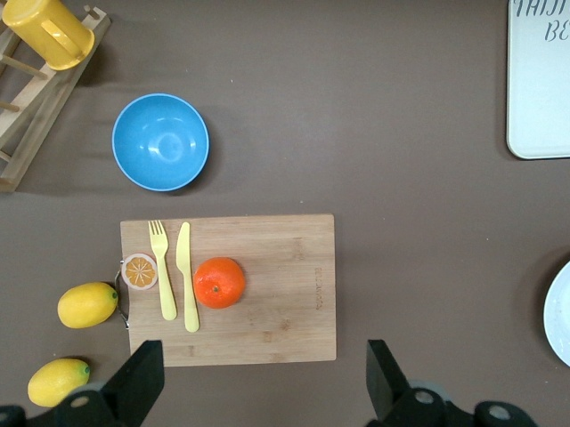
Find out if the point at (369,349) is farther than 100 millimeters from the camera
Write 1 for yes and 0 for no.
1
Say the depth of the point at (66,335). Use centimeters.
55.6 centimeters
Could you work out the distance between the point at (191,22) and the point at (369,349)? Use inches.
21.4 inches
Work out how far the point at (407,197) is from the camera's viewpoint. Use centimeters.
54.9 centimeters
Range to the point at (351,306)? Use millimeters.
562 millimeters
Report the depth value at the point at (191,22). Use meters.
0.518 meters
